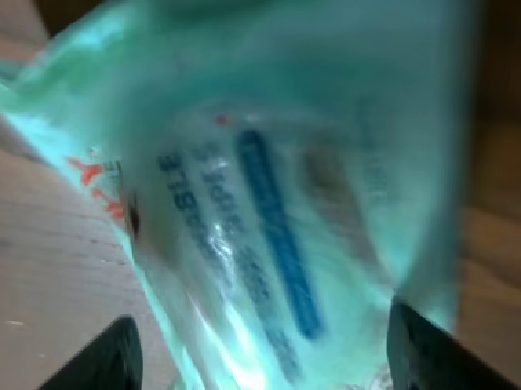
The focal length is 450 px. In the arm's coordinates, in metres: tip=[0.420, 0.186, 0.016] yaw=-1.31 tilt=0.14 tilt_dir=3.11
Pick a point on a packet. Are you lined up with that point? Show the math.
Packet: at (269, 171)
Where the gripper would land: (251, 317)
Gap right in the image ~ 0.003 m
Gap up in the image ~ 0.033 m
Image right, in the arm's axes = (cos(yaw), sin(yaw)) = (cos(-1.31), sin(-1.31)) = (0.258, -0.966)
Image up, in the arm's axes = (-sin(yaw), cos(yaw)) = (0.966, 0.258)
Move = gap right * image right + gap up * image up = 0.003 * (0.258, -0.966) + 0.033 * (0.966, 0.258) = (0.033, 0.006) m
New position = tip + move = (0.420, 0.186) + (0.033, 0.006) = (0.453, 0.192) m
Distance to move = sqrt(0.033**2 + 0.006**2) = 0.034 m
Lined up (within 0.02 m)? 0.034 >= 0.02, so no
